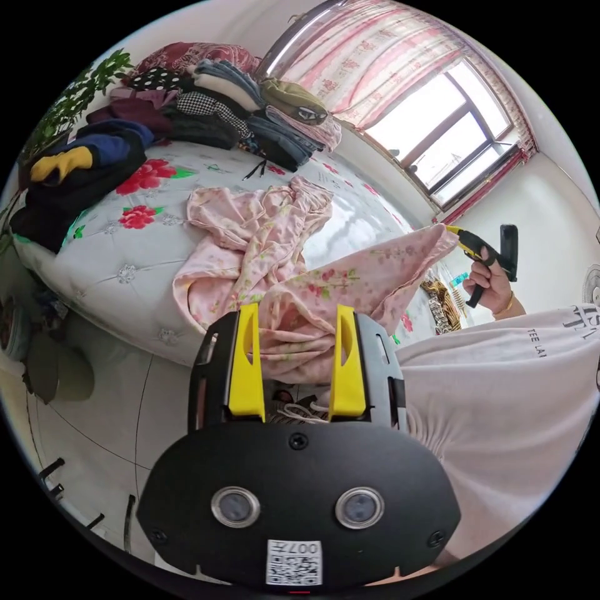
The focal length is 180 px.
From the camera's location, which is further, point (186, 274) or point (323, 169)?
point (323, 169)

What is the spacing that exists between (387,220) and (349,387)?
127.3 centimetres

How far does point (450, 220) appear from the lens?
1581mm

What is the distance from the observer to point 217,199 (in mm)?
325

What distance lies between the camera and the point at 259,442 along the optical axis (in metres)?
0.045

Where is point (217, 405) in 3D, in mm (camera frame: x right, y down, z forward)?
(-34, 40, 59)

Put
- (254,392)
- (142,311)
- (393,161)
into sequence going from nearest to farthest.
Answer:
(254,392) → (142,311) → (393,161)

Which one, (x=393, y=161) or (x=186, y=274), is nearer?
(x=186, y=274)

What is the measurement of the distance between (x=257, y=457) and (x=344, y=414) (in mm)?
36

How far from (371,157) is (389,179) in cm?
32.6

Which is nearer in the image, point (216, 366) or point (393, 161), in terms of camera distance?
point (216, 366)

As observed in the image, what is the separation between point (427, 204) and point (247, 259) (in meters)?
2.441

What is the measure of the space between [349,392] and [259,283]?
0.782 feet

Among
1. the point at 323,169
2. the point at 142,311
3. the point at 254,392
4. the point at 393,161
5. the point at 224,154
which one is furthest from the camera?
the point at 393,161

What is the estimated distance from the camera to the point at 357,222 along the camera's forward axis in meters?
0.696

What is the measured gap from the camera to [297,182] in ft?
1.817

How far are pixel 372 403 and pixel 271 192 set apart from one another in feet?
1.719

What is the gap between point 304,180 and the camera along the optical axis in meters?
0.574

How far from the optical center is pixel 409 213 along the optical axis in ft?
5.841

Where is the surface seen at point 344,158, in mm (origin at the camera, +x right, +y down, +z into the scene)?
(434, -1453, 1362)

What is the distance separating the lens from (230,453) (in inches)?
1.59

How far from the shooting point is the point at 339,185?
0.882 meters

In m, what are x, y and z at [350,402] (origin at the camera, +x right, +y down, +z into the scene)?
(0.020, 0.039, 0.062)
